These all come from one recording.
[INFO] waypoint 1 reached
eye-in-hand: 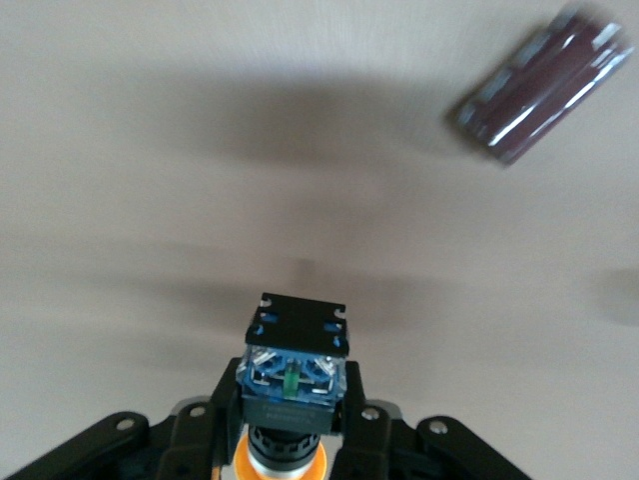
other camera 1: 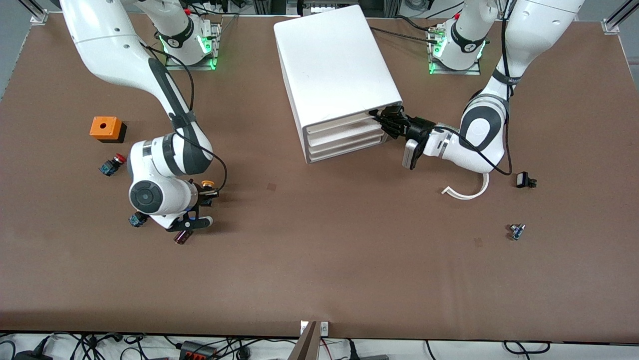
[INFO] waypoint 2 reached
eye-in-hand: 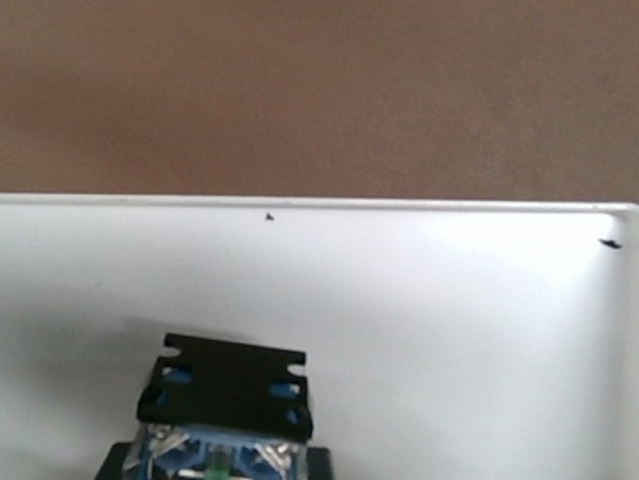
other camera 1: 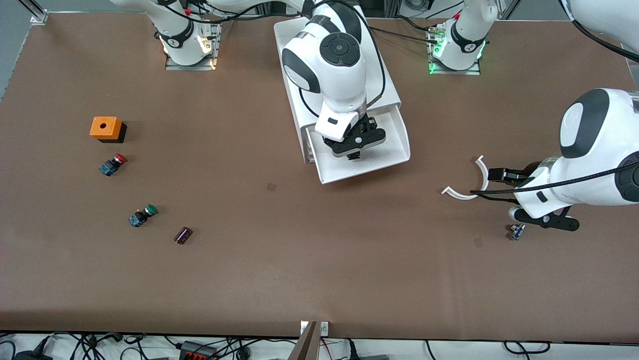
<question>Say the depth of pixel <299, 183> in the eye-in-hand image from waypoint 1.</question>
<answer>18.1 cm.</answer>
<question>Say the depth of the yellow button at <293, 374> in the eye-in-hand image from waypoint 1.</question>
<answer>I'd estimate 12.9 cm.</answer>
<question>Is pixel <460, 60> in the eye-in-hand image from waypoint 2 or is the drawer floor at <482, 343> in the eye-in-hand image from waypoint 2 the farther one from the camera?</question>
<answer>Pixel <460, 60> in the eye-in-hand image from waypoint 2 sits farther back.</answer>
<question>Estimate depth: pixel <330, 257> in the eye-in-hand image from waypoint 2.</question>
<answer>Looks like 18.2 cm.</answer>
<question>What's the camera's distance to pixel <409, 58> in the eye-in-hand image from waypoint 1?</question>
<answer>Its depth is about 15.8 cm.</answer>
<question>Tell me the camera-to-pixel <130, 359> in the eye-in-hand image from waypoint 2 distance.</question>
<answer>About 19.3 cm from the camera.</answer>
